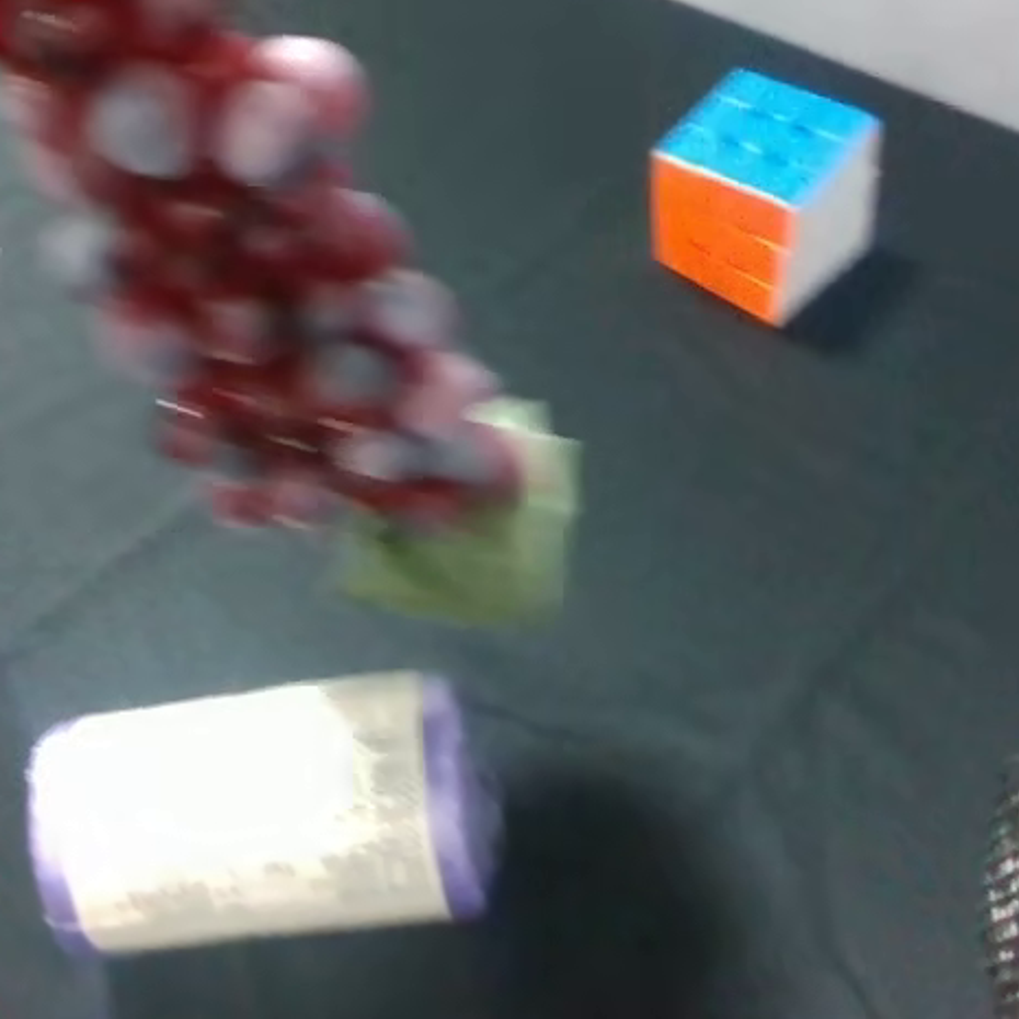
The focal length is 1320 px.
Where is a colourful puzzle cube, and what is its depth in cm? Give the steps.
Position in the image: (765, 176)
Endpoints: (725, 298), (800, 90)
Apparent size = √((800 − 725)² + (298 − 90)²) = 221 px
Actual size ≈ 7.2 cm
Depth = focal length × actual size / apparent size = 1320 × 7.2 / 221 = 43.0 cm
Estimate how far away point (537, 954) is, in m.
0.360
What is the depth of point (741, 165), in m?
0.432
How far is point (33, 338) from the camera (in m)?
0.535
